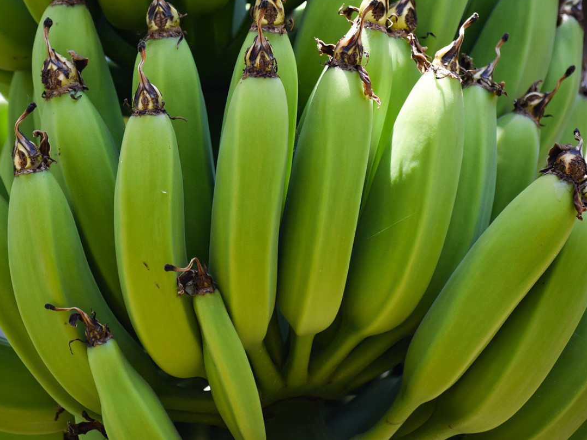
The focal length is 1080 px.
From where the picture was taken, the unripe banana at (313, 200) is about 47 centimeters away.
From the image, the width of the banana crown at (61, 70) is estimated at 2 centimeters.
Side to side, the width of the banana stem at (265, 371) is about 1 centimeter.
The span of the yellow-green banana at (155, 233) from edge to edge is 4 centimeters.
Physically, the banana crown at (61, 70) is about 4 centimeters in length.
